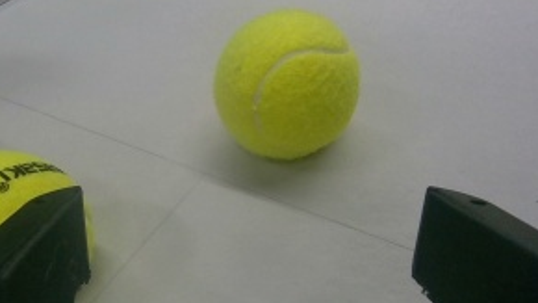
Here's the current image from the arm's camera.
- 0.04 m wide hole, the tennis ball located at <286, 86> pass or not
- nope
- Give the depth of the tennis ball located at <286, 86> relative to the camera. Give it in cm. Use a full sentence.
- The depth of the tennis ball located at <286, 86> is 16.1 cm.
